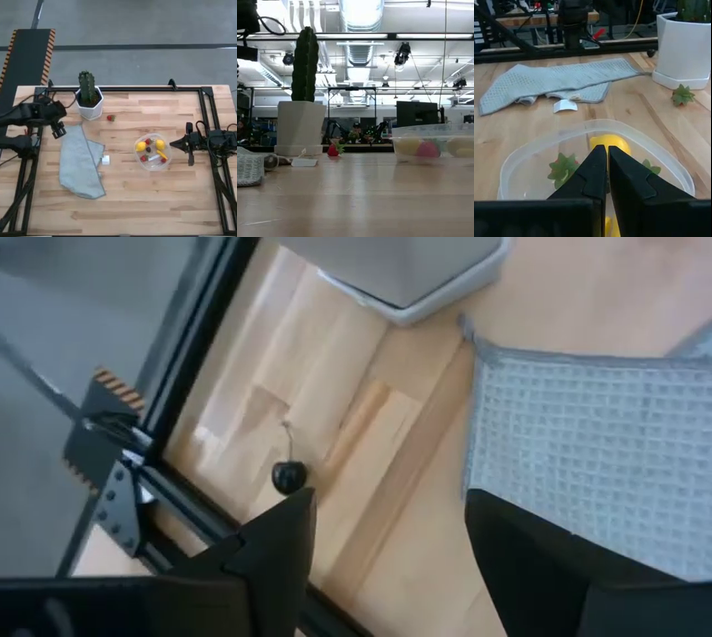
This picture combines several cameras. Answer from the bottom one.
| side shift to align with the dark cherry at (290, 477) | 6 cm to the left |
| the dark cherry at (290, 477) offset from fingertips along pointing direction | 14 cm |
